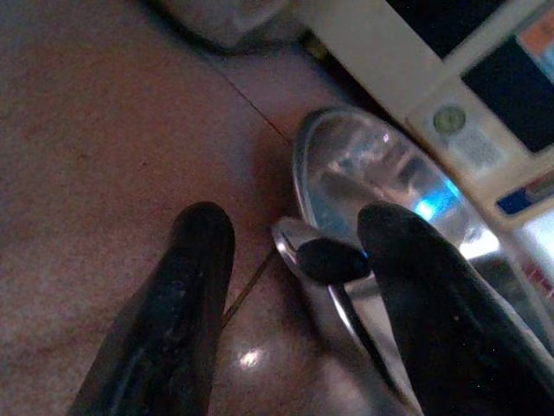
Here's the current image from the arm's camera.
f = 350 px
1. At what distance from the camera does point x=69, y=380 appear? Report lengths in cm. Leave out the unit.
7.6
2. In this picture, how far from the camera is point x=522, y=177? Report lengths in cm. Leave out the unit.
23.1
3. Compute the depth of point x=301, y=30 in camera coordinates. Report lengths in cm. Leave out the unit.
21.2
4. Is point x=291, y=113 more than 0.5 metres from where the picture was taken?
nope
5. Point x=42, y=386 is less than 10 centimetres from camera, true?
yep
